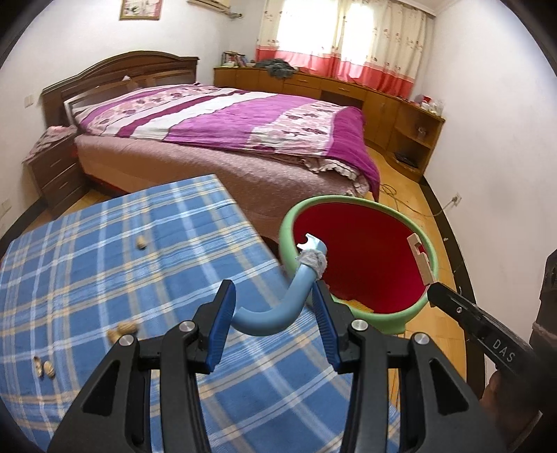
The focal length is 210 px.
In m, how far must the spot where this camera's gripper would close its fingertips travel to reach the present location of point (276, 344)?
0.107

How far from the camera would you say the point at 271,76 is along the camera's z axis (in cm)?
245.8

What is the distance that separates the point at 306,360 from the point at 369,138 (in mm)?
2914

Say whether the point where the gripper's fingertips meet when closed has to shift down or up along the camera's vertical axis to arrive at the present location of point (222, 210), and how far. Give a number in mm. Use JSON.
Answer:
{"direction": "up", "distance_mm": 67}

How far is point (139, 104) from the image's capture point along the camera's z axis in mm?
1284

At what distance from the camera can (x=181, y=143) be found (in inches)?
31.29

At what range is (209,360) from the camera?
0.217 ft

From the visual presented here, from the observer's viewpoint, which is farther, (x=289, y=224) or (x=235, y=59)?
(x=235, y=59)

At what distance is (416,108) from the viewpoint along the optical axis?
166.0 centimetres

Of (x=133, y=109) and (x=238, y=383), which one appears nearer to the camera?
(x=238, y=383)

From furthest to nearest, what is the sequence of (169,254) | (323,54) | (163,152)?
(323,54), (163,152), (169,254)

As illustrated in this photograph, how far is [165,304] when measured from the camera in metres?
0.212

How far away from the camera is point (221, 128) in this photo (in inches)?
30.56

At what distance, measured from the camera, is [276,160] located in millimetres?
720

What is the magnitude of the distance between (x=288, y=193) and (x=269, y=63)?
2.863 m

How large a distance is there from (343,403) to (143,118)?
1.562 m

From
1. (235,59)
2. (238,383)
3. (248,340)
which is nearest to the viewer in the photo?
(238,383)

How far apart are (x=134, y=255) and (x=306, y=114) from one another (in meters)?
1.264

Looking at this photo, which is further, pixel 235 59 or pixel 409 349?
pixel 235 59

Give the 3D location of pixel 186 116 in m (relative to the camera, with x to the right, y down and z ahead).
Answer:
(-0.511, -0.646, 1.015)

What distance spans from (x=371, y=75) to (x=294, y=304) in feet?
11.085

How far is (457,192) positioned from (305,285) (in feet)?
5.823

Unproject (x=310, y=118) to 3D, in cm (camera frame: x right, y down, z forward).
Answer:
(19.7, -64.4, 110.1)

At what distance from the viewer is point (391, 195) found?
163.4cm

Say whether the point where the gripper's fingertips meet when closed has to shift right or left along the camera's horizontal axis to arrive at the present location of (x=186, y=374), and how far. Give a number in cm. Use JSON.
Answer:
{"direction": "left", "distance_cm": 2.9}

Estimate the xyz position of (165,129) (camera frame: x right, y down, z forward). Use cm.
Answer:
(-53.1, -48.3, 84.6)

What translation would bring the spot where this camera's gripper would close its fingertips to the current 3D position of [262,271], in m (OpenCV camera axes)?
(-0.017, 0.018, 0.136)
